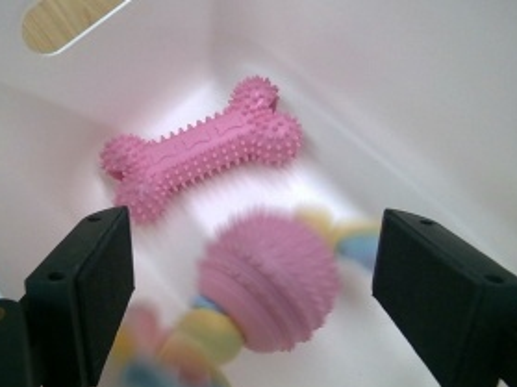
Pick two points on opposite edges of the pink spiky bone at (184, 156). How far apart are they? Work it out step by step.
Real size ~ 10.2 cm
Opposite edges: (120, 184), (283, 114)
Size in the image = sqrt((283 - 120)**2 + (184 - 114)**2) = 177 px
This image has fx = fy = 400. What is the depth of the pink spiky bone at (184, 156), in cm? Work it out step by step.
Distance from the camera = focal length * real size / size in the image = 400 * 10.2 / 177 = 23.1 cm
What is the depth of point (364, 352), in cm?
20.9
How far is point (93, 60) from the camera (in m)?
0.21
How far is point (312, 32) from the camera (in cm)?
22.2
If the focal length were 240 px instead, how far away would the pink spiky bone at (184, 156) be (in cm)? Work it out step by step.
Distance from the camera = focal length * real size / size in the image = 240 * 10.2 / 177 = 13.8 cm
